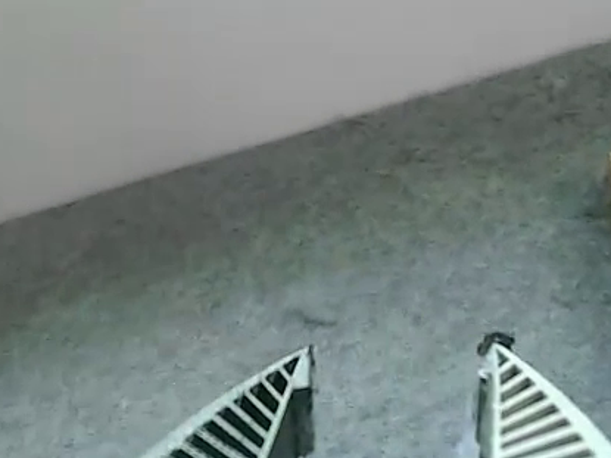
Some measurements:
1. Is the camera more than 1000 millimeters away from the point at (x=27, y=220)?
no
2. Estimate the distance between the camera and the point at (x=561, y=16). In millimetres, please. Digits only.
482
3. Camera distance of the point at (x=318, y=273), in millimetres? Digits only.
430
4. In this image, which is closer: the point at (x=385, y=248) or the point at (x=177, y=158)?
point at (x=385, y=248)
